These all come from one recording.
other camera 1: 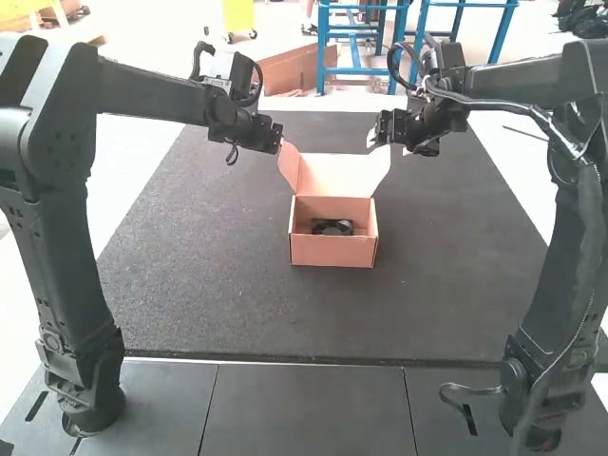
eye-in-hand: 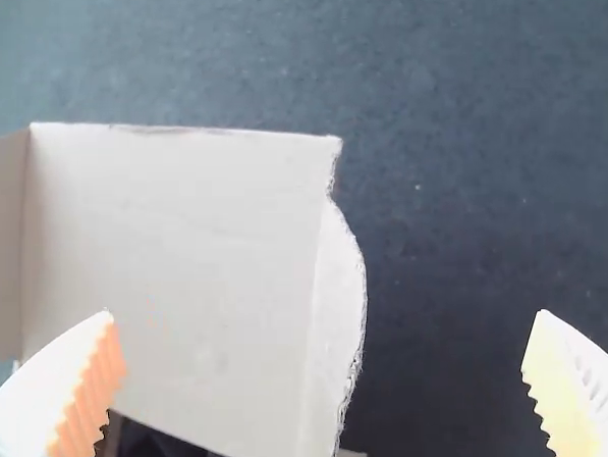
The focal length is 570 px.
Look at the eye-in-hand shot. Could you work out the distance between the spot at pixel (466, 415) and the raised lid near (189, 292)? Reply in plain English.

The real-world distance between the spot at pixel (466, 415) and the raised lid near (189, 292) is approximately 15.6 centimeters.

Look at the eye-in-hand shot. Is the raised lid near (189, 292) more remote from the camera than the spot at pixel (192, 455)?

No

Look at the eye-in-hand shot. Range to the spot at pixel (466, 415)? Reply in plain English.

The spot at pixel (466, 415) appears at a camera distance of 26.6 centimeters.

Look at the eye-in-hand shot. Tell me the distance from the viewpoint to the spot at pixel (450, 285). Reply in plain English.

The range from the camera to the spot at pixel (450, 285) is 29.0 centimeters.

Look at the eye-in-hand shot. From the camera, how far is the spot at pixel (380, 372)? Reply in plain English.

The depth of the spot at pixel (380, 372) is 28.8 centimeters.

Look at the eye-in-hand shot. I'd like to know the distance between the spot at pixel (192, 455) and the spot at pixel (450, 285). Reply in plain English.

The distance from the spot at pixel (192, 455) to the spot at pixel (450, 285) is 16.8 centimeters.

